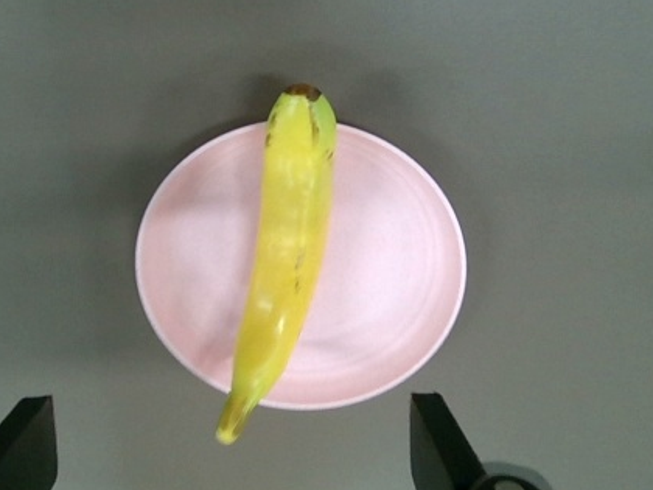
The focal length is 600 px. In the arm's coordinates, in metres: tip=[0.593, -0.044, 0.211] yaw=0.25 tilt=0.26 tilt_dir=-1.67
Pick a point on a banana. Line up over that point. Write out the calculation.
Banana: pixel (289, 248)
Spot straight below the gripper: (275, 198)
Gap right in the image ≈ 0.008 m
Gap up in the image ≈ -0.027 m
Image right, in the arm's axes = (cos(yaw), sin(yaw)) = (cos(0.25), sin(0.25)) = (0.969, 0.247)
Image up, in the arm's axes = (-sin(yaw), cos(yaw)) = (-0.247, 0.969)
Move = gap right × image right + gap up × image up = 0.008 × (0.969, 0.247) + (-0.027) × (-0.247, 0.969) = (0.014, -0.024) m
Target = tip + move = (0.593, -0.044) + (0.014, -0.024) = (0.607, -0.068) m
Distance to move = √(0.014² + (-0.024)²) = 0.028 m
Lined up before the move (within 0.02 m)? 0.028 ≥ 0.02, so no
